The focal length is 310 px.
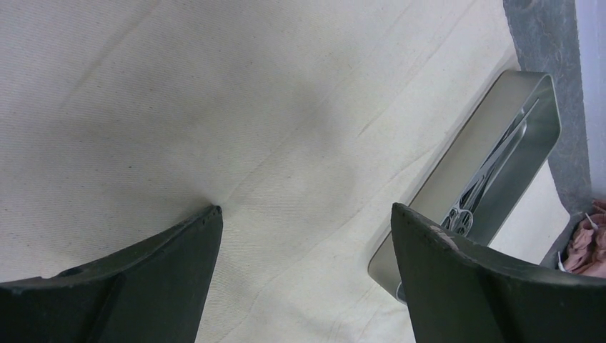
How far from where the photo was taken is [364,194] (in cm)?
19.9

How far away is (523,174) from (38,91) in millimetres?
332

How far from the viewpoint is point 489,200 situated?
27.8 centimetres

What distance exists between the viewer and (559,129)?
26.3cm

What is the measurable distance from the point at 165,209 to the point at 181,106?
4.5 cm

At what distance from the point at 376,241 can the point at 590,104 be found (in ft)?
1.17

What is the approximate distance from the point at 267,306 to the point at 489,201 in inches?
8.55

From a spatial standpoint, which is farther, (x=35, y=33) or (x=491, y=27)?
(x=491, y=27)

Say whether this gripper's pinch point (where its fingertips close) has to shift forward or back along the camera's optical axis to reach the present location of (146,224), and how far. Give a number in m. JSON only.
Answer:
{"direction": "back", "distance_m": 0.018}

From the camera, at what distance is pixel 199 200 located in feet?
0.46

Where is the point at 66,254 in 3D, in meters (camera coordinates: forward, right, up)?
(0.119, -0.094, -0.032)

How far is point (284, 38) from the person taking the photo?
138 millimetres

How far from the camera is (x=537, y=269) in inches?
2.92

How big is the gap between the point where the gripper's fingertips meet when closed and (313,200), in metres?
0.03

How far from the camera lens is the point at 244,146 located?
144 mm

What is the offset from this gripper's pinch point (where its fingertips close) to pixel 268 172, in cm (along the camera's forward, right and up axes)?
(0.7, -1.8, 1.9)

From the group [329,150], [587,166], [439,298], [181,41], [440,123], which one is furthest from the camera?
[587,166]

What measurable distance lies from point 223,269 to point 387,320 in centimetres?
17.5

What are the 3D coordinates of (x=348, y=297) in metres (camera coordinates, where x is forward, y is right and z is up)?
(0.226, 0.030, -0.092)

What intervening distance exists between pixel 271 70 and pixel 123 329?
0.363 ft

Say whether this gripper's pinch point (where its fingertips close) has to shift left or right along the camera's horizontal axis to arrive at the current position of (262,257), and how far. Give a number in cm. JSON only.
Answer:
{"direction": "left", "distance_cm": 2.3}

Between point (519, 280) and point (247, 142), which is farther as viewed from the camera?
point (247, 142)

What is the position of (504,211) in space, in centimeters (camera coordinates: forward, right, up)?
(26.8, 17.2, -3.4)

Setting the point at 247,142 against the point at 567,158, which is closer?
the point at 247,142

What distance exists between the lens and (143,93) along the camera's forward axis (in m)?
0.12

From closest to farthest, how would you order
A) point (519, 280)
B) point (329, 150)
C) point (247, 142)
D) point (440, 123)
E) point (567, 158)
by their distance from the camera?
point (519, 280)
point (247, 142)
point (329, 150)
point (440, 123)
point (567, 158)

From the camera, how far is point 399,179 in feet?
0.70
